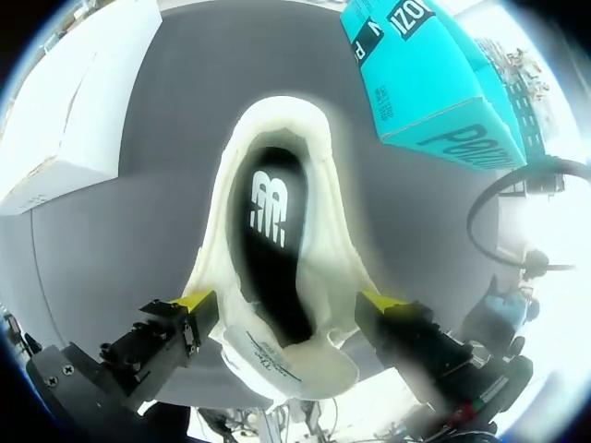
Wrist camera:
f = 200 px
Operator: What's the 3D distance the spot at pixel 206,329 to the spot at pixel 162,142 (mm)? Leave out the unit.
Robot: 185
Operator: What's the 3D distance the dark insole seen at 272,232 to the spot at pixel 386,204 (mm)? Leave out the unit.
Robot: 155
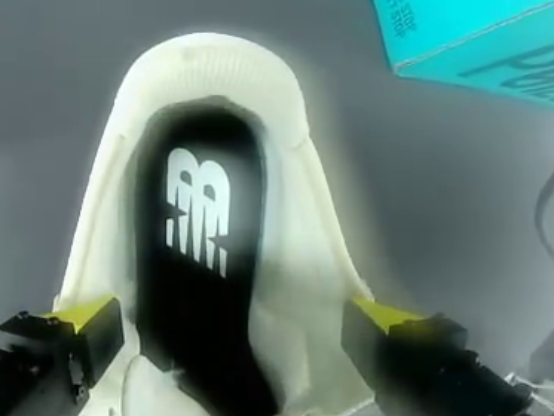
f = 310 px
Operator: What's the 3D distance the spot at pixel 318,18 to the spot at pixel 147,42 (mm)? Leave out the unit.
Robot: 115
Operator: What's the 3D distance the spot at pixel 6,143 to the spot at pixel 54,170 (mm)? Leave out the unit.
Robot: 40
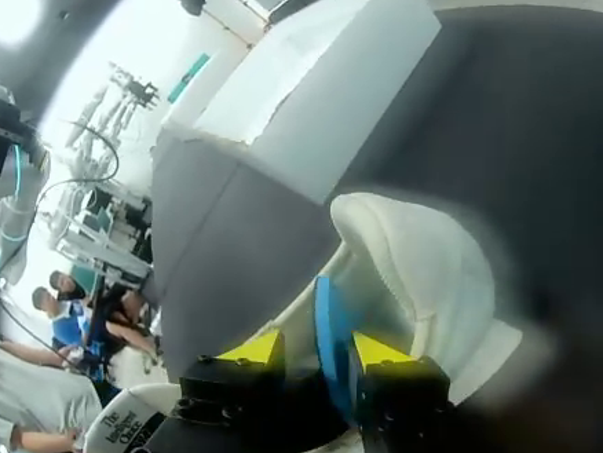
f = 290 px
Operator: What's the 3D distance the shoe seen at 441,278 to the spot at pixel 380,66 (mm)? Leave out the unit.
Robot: 259
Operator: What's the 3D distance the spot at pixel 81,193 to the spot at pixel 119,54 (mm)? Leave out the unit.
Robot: 3042
